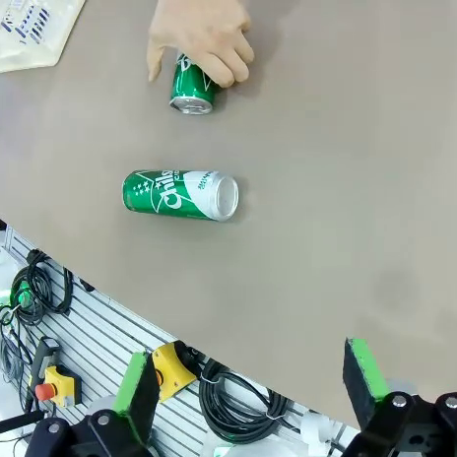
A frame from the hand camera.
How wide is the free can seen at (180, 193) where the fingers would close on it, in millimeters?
50 millimeters
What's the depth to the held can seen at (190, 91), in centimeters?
36.2 centimeters
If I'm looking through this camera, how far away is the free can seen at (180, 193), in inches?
14.2 inches
